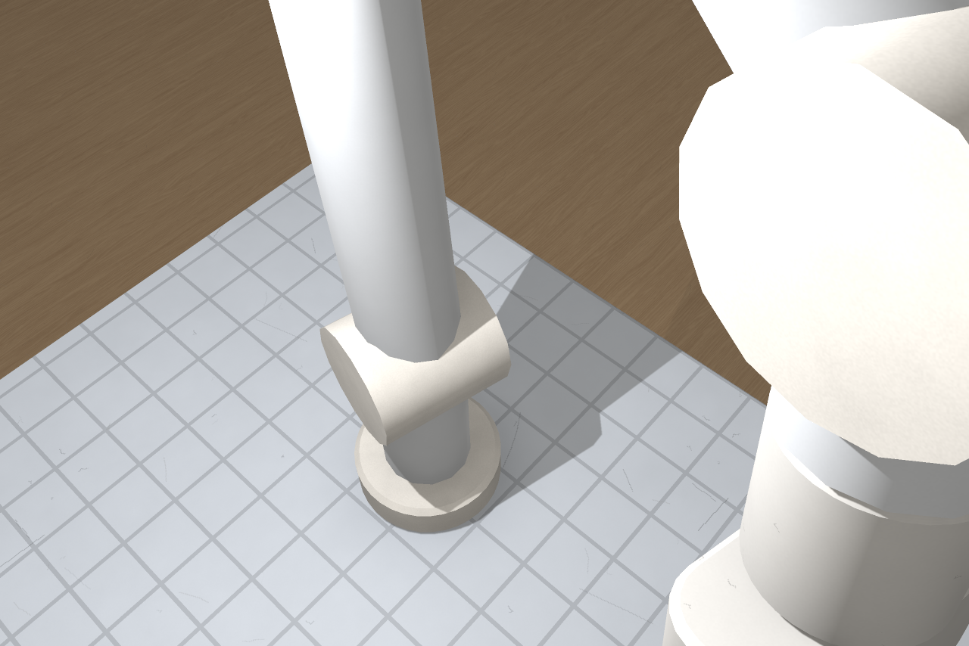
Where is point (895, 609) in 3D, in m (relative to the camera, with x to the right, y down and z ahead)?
(0.104, 0.072, 0.224)

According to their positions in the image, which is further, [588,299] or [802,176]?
[588,299]

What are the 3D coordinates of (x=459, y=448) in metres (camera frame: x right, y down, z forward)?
(-0.017, 0.086, 0.608)

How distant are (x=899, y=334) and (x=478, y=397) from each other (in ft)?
1.843

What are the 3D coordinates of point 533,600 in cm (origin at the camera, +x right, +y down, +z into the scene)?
(3.4, 19.1, 61.0)

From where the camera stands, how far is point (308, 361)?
731 millimetres

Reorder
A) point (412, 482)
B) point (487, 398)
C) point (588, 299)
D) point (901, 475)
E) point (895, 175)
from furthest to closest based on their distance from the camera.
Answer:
point (588, 299) → point (487, 398) → point (412, 482) → point (901, 475) → point (895, 175)

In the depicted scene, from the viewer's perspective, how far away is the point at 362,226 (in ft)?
1.403

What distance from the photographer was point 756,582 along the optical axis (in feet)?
0.831

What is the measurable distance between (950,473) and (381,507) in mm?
482

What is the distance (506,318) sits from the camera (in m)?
0.754

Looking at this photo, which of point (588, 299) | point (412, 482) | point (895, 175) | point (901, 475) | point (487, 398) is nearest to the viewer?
point (895, 175)

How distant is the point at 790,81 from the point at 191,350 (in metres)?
0.662

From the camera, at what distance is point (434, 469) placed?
608 mm

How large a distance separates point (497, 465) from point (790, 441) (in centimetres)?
43.4

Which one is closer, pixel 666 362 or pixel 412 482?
pixel 412 482

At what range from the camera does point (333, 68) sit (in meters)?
0.362

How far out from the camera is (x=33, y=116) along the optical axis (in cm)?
201.5

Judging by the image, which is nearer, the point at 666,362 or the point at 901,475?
the point at 901,475

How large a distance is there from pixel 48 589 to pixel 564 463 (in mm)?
376

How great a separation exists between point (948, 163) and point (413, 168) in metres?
0.302

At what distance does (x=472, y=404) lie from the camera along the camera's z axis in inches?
26.12

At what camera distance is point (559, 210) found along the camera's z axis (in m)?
1.820
